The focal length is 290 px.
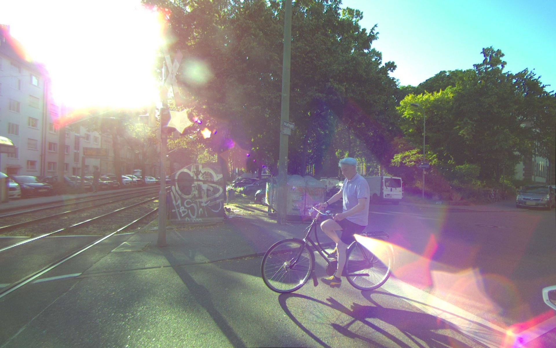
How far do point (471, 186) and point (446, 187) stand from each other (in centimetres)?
209

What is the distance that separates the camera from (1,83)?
33.3 m

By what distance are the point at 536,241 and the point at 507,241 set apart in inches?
34.2

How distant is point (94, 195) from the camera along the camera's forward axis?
1888cm

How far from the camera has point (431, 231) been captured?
874cm

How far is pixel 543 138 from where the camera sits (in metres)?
25.4

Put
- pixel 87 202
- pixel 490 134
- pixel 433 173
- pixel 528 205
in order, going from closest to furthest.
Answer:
1. pixel 87 202
2. pixel 528 205
3. pixel 433 173
4. pixel 490 134

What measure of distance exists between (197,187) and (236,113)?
5462 millimetres

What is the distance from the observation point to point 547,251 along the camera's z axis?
6.31 m

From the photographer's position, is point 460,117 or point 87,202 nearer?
point 87,202

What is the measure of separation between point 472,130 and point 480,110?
111 inches

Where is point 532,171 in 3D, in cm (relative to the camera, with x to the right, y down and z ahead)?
(4445, -77, 5014)

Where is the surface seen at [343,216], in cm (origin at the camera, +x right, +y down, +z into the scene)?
(79, 48, 356)

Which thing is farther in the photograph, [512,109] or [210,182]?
[512,109]

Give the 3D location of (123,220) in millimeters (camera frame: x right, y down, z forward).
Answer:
(-5867, 1595, 10653)

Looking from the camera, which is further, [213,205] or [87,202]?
[87,202]

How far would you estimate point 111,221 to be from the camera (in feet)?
33.4

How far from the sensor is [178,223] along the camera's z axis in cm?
850

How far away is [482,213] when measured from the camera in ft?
45.9

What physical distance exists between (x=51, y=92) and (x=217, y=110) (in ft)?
142

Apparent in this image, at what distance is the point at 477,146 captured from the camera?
88.6 feet

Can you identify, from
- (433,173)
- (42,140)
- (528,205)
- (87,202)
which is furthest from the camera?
(42,140)

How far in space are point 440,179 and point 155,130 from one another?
21936 mm
